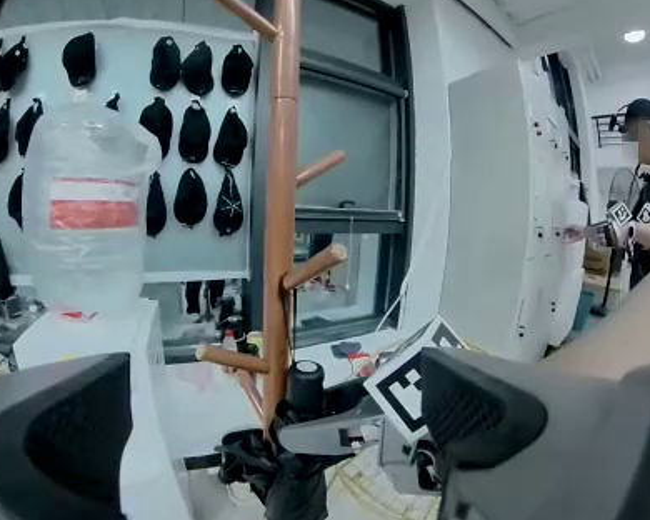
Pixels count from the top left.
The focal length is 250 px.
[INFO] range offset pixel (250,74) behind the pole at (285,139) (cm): 68
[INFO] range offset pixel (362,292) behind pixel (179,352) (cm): 60
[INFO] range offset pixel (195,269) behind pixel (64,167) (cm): 73
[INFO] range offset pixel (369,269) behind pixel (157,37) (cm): 94
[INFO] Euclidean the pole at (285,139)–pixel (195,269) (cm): 97
